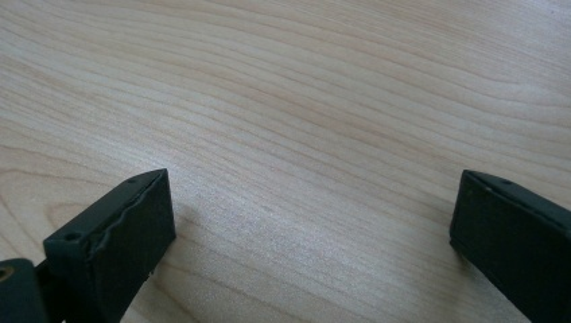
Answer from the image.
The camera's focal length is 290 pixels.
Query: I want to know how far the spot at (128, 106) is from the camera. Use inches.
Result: 4.7 inches
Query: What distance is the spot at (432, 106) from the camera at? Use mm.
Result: 118 millimetres
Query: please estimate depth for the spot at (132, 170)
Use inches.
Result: 4.2 inches
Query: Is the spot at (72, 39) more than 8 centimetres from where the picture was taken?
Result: Yes
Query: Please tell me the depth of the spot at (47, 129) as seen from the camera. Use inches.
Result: 4.5 inches
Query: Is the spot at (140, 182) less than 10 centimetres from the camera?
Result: Yes
